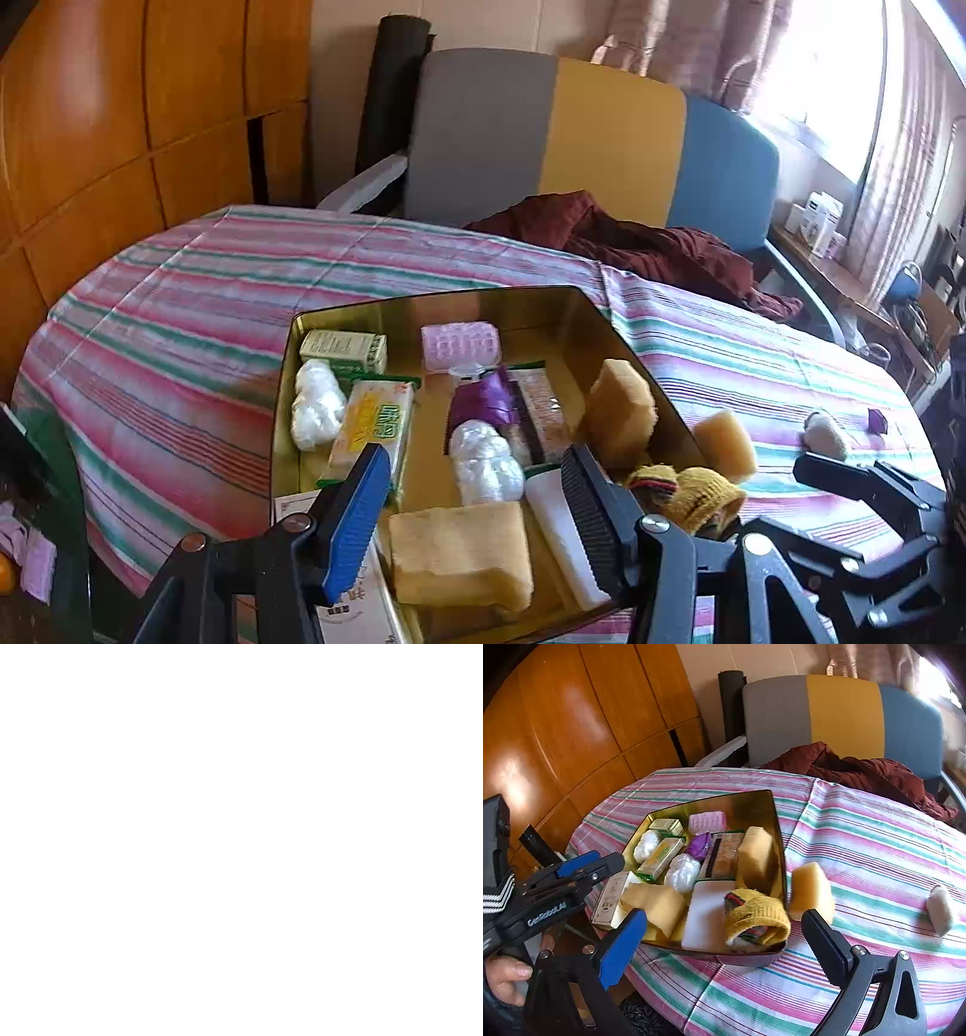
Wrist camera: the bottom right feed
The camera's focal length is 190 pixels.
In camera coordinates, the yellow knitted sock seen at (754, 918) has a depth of 15.2 cm.
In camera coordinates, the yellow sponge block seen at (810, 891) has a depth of 15.7 cm.
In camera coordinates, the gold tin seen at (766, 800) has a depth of 32.7 cm.
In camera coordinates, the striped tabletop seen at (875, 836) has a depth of 24.9 cm.
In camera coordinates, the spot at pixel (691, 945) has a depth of 18.6 cm.
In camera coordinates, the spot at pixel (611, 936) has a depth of 7.4 cm.
